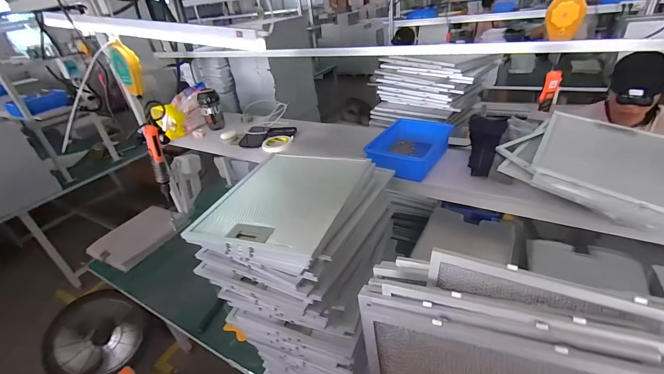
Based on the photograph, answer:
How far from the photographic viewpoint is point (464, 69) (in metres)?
1.05

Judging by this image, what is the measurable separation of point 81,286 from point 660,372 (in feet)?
9.08

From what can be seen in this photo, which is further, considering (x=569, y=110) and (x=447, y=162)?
(x=569, y=110)

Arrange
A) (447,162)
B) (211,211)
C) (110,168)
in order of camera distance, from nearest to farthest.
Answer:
(211,211) → (447,162) → (110,168)

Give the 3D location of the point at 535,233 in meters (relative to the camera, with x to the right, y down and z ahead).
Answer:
(0.982, 0.222, 1.509)

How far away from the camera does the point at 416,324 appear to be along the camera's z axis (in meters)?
0.36

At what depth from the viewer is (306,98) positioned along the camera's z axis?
163.8 centimetres

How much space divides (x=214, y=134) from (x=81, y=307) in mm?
1087

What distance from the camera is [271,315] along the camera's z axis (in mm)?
672

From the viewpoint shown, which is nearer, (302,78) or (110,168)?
(302,78)

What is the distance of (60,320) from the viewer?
5.028 feet

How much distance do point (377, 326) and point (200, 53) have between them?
52.30 inches

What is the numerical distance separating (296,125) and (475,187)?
711mm

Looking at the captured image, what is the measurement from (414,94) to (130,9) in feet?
3.65

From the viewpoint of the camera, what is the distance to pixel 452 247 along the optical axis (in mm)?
1032

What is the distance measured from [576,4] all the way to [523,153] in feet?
1.59

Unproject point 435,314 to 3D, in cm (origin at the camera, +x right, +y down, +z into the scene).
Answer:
(11.6, 14.2, 35.4)

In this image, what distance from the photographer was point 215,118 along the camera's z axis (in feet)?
4.15

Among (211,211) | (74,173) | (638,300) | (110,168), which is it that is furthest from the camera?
(110,168)

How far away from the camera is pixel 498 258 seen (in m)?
1.00

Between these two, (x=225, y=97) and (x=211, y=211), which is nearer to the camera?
(x=211, y=211)

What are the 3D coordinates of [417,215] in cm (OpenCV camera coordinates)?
(32.9, 10.8, 120.7)

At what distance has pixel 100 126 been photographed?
6.814ft
